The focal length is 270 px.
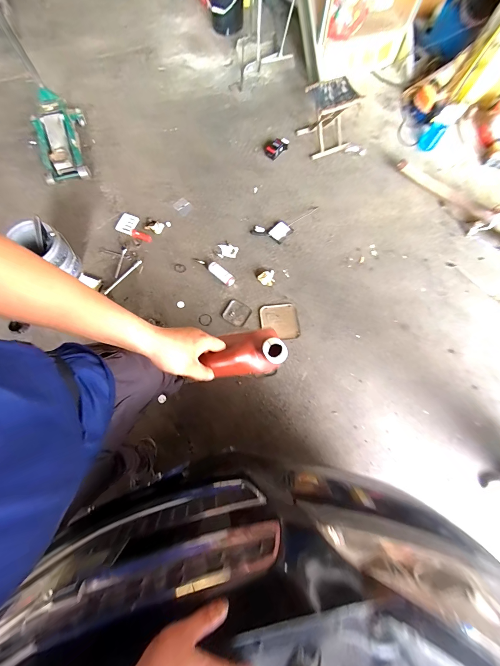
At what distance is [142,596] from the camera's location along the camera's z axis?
1.538ft

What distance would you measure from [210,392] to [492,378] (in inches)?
62.06

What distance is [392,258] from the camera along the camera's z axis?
1.699 meters

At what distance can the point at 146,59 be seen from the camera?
198.1 centimetres

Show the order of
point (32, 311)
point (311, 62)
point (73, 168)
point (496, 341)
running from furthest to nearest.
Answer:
point (311, 62), point (73, 168), point (496, 341), point (32, 311)

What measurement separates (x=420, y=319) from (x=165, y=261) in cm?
154.4

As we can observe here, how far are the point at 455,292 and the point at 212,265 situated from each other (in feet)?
4.875

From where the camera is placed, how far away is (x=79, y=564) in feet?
1.775

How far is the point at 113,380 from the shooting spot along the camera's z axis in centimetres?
58.7

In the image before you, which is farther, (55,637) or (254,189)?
(254,189)

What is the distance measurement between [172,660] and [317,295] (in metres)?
1.503

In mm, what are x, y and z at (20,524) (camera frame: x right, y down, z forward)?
(-235, 196, 275)

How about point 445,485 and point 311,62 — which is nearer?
point 445,485

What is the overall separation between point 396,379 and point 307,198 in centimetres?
125.8

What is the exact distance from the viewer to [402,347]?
1509 millimetres

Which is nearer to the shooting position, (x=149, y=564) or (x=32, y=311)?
(x=32, y=311)

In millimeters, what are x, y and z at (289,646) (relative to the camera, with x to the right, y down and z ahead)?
(60, 483, 414)

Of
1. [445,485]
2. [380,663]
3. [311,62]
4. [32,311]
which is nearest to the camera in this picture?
[32,311]

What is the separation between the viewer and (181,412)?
55.20 inches

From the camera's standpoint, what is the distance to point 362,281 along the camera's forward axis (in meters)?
1.629

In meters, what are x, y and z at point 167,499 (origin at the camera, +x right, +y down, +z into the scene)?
(-0.213, 0.434, 0.700)

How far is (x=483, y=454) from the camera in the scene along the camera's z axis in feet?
4.642

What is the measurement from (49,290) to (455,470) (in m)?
1.791
